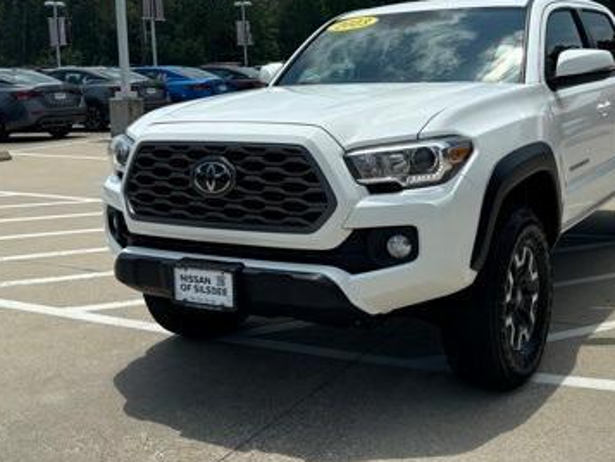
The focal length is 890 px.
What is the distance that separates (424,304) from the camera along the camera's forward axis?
3.76 metres

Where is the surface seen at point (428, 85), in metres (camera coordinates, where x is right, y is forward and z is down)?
(0.61, 4.45, -0.74)

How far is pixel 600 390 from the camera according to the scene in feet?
13.4

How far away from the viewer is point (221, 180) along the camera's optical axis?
148 inches

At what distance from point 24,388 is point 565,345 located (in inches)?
108

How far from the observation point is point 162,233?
4.01 m

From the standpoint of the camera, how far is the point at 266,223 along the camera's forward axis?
3691 mm

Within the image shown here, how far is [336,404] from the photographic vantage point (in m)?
4.11

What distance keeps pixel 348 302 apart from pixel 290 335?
5.74ft

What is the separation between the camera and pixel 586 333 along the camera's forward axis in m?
4.87

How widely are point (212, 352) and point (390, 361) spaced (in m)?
0.99

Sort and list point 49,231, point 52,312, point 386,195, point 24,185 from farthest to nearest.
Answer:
point 24,185, point 49,231, point 52,312, point 386,195

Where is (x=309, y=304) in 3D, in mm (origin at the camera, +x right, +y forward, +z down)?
(9, 3540, 286)

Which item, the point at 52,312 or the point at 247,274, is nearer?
the point at 247,274

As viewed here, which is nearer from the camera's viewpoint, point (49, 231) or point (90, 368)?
point (90, 368)

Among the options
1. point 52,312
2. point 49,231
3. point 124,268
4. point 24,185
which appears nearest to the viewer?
point 124,268

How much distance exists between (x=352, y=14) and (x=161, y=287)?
8.50 feet

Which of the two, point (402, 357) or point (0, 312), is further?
point (0, 312)

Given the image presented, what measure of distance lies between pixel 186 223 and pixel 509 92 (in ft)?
5.35

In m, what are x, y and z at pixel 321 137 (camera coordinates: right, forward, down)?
(0.06, 3.58, -0.38)

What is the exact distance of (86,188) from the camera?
11.3m

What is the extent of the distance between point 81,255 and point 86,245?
407mm

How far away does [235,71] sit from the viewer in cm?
2714
